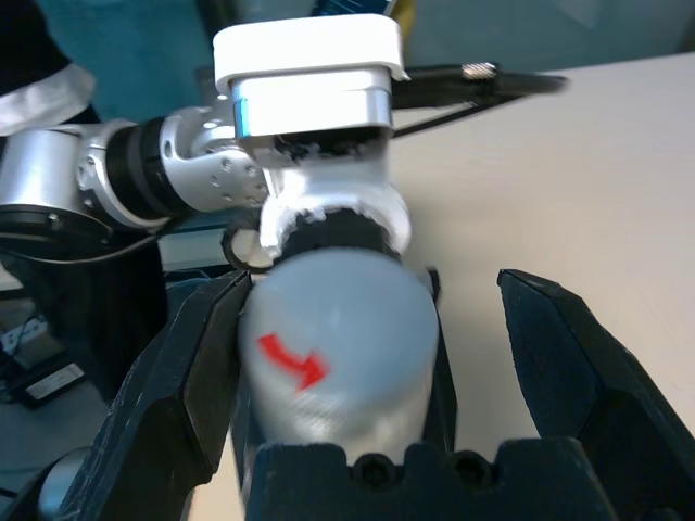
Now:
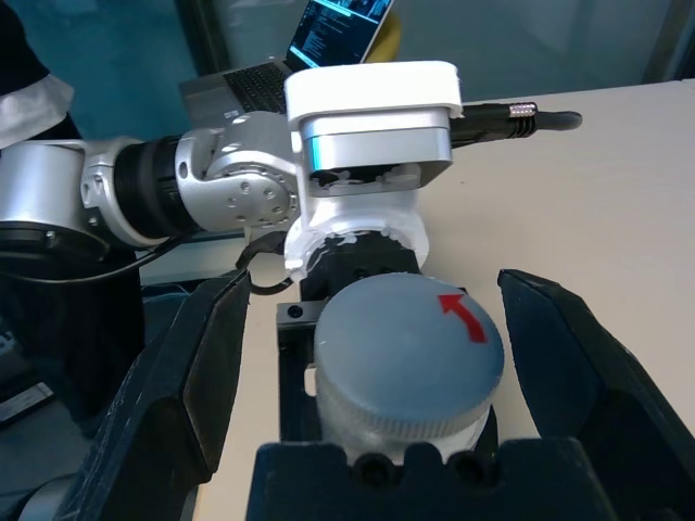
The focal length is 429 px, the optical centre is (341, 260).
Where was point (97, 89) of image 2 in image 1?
[120, 79]
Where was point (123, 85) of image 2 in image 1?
[145, 74]
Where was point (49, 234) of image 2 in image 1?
[52, 217]
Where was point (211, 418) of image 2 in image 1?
on the gripper
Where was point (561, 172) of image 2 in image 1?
[577, 150]
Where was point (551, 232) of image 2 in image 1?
[561, 212]
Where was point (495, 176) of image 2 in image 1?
[507, 156]
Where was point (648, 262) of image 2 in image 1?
[663, 241]
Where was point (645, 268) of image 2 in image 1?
[659, 248]
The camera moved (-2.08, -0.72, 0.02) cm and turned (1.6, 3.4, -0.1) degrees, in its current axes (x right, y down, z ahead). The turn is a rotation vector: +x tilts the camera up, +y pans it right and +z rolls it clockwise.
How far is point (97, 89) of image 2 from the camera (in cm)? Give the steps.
In image 1: (120, 79)
Lens distortion: small
Without the rotation = (120, 79) rotated by (-1.6, -3.4, 0.1) degrees = (90, 87)
Disparity in x = 90 - 97 = -7 px, too small to triangulate
Estimated depth ≈ 126.8 cm
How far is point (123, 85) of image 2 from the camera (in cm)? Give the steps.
In image 1: (145, 74)
Lens distortion: small
Without the rotation = (145, 74) rotated by (-1.6, -3.4, 0.1) degrees = (116, 82)
Disparity in x = 116 - 123 = -7 px, too small to triangulate
Estimated depth ≈ 125.9 cm
